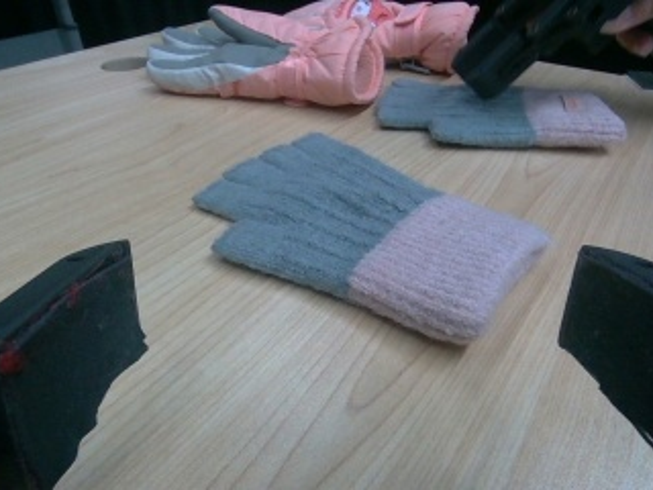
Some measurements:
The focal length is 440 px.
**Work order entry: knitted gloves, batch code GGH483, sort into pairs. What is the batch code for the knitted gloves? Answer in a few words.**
GGH483

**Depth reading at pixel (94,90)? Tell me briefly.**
It's 14.7 inches away.

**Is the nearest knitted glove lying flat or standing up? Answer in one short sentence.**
It is lying flat on the table.

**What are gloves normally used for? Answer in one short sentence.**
They are worn to keep hands warm or protected.

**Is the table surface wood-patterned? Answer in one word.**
Yes

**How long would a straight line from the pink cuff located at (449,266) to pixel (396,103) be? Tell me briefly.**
~7.5 inches

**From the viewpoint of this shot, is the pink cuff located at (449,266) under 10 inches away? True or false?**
True.

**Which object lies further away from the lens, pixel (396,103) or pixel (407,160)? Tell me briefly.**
The more distant is pixel (396,103).

